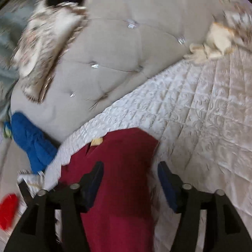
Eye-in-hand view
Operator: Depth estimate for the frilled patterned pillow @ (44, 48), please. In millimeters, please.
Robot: About 258 millimeters.
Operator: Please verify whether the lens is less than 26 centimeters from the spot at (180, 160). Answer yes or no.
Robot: Yes.
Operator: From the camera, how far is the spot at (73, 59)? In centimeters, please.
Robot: About 30 centimeters.
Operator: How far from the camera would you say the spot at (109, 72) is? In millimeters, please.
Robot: About 315 millimeters.
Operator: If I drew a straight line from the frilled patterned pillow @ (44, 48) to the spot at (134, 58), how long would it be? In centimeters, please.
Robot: About 30 centimeters.
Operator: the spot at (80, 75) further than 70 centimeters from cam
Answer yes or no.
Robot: No.
